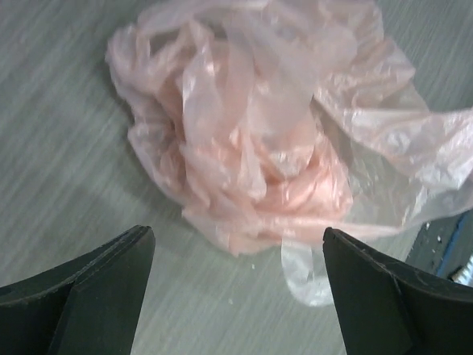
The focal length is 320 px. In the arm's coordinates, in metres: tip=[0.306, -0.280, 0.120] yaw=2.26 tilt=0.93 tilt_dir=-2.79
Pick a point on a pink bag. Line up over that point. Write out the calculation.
Pink bag: at (286, 127)
Spot straight below the gripper: (200, 222)
Gap right in the image ≈ 0.041 m
Gap up in the image ≈ 0.058 m
Image right, in the arm's axes = (cos(yaw), sin(yaw)) = (cos(2.26), sin(2.26)) = (-0.636, 0.772)
Image up, in the arm's axes = (-sin(yaw), cos(yaw)) = (-0.772, -0.636)
Move = gap right · image right + gap up · image up = 0.041 · (-0.636, 0.772) + 0.058 · (-0.772, -0.636) = (-0.071, -0.005) m
Target = tip + move = (0.306, -0.280) + (-0.071, -0.005) = (0.235, -0.285) m
Distance to move = √((-0.071)² + (-0.005)²) = 0.071 m
Lined up already (within 0.02 m)? 0.071 ≥ 0.02, so no
